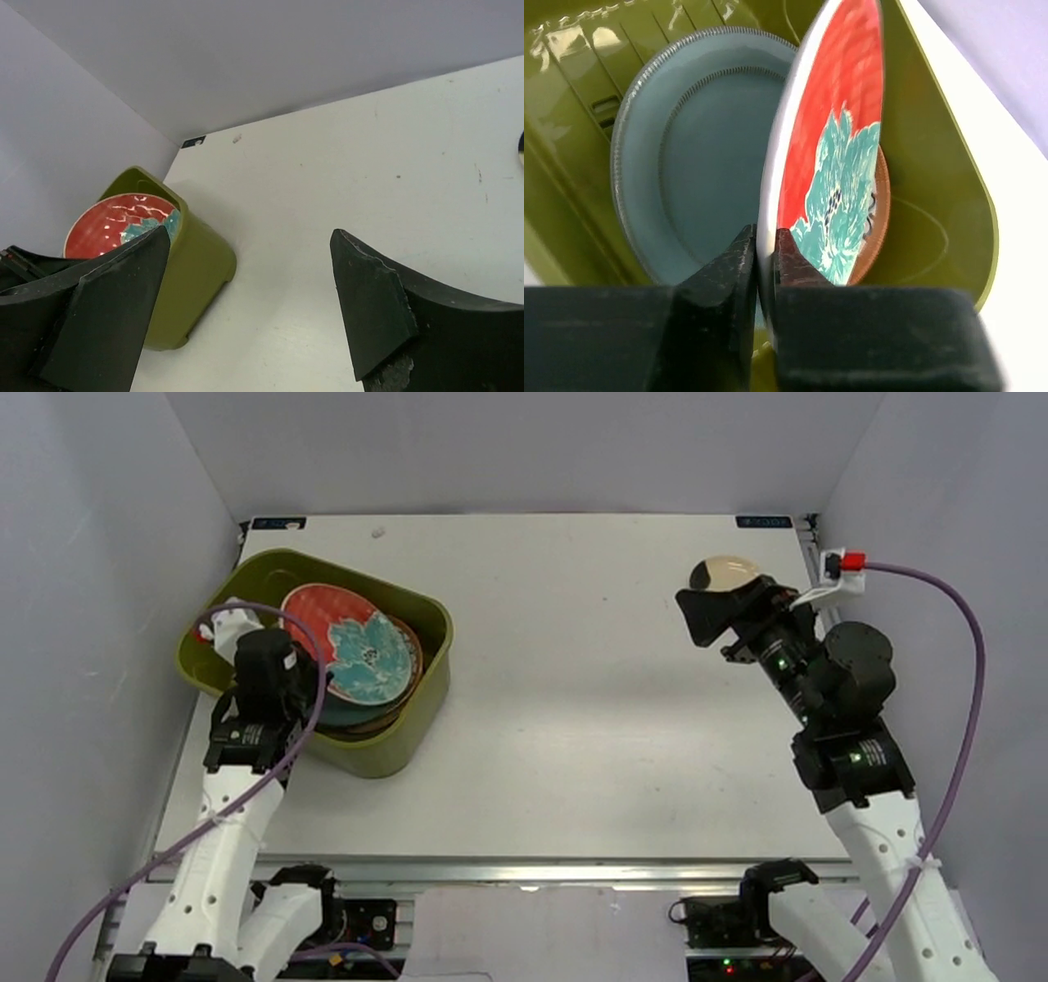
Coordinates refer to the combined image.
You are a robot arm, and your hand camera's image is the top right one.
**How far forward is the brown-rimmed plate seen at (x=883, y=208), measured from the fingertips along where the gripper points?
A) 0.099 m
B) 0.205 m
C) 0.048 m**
A

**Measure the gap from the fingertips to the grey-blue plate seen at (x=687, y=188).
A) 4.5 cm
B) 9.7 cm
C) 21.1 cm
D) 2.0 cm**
B

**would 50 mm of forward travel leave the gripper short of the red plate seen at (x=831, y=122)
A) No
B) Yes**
B

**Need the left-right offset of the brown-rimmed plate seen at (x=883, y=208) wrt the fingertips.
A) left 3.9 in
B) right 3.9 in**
B

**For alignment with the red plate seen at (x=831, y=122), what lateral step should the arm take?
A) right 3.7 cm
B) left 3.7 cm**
A

